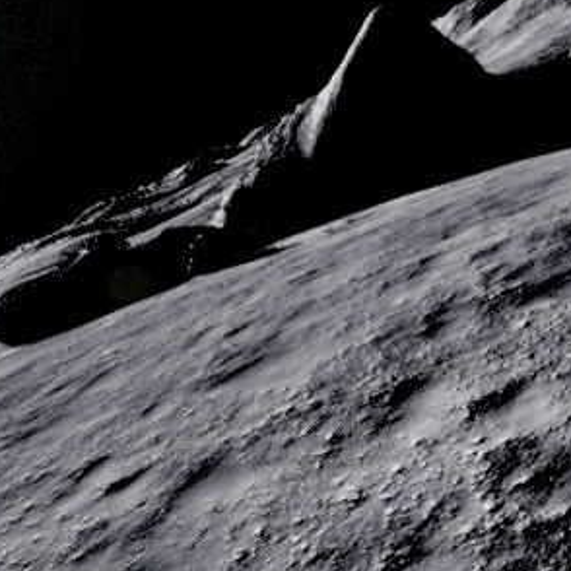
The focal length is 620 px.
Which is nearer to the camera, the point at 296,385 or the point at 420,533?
the point at 420,533

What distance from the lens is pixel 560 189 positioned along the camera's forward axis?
11309 mm

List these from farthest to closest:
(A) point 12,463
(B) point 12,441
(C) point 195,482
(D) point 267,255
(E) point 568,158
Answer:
1. (D) point 267,255
2. (E) point 568,158
3. (B) point 12,441
4. (A) point 12,463
5. (C) point 195,482

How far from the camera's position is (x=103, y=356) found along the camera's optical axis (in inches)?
505

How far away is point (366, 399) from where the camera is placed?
20.5 ft

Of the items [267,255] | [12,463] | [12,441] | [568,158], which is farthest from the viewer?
[267,255]

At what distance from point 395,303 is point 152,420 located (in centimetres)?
366

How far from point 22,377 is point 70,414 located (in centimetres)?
513

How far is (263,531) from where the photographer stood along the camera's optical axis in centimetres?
479

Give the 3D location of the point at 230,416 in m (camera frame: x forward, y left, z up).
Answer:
(7.24, 0.67, -1.59)

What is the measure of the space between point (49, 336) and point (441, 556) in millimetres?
17831

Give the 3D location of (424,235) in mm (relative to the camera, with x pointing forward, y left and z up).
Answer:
(11594, -2469, 804)

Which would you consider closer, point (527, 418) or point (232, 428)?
point (527, 418)

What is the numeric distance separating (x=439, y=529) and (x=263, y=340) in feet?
18.5

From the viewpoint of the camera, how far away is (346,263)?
11.8 m

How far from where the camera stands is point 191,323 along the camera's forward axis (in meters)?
12.5

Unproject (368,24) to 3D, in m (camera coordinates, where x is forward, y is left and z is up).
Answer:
(25.01, -2.97, 9.46)

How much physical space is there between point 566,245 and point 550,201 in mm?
2830

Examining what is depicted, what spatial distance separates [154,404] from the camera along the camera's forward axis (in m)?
8.79

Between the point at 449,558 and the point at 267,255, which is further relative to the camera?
the point at 267,255

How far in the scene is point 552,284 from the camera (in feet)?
23.3

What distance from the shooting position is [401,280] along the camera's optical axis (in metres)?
9.34

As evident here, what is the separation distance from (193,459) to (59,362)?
8797mm
